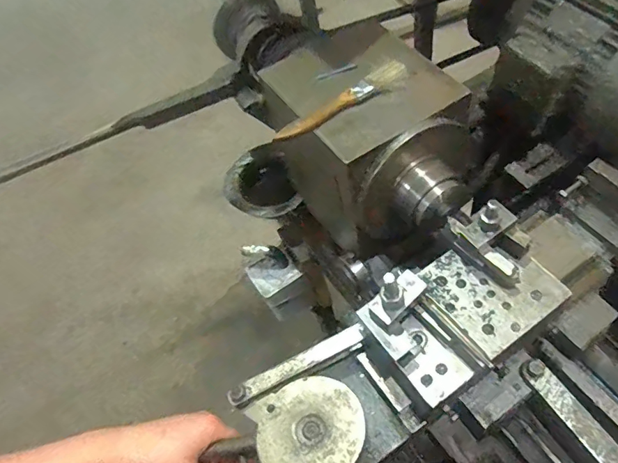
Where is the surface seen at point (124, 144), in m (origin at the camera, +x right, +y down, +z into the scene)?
(-0.756, -0.360, 2.107)

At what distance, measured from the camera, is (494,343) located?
0.41 meters

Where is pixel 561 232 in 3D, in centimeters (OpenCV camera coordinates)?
(29.2, 0.0, 50.2)

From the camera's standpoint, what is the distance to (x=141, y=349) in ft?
5.41

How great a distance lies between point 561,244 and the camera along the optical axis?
19.47 inches

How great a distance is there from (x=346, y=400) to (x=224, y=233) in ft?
4.42

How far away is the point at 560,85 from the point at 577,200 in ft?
0.51

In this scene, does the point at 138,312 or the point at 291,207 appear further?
the point at 138,312

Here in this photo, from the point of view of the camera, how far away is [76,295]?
1.92 meters

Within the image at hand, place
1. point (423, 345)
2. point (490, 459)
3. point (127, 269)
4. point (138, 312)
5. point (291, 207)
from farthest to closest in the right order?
point (127, 269) → point (138, 312) → point (291, 207) → point (490, 459) → point (423, 345)

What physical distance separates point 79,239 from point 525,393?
1.92m

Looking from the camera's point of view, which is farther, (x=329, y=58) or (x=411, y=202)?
(x=329, y=58)

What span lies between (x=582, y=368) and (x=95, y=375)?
5.320 ft

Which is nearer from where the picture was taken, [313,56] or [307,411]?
[307,411]

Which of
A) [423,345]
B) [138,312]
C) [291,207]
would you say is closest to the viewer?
[423,345]

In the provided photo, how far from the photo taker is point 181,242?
184.8cm

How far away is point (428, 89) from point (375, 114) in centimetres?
6.8

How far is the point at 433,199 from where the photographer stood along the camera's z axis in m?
0.46

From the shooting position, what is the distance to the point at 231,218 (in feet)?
5.79

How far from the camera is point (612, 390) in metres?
0.43

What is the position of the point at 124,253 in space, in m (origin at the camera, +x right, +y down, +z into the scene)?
(-0.697, 0.090, 1.917)

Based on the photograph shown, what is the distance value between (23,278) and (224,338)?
95.7 cm

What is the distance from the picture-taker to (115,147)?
6.948ft
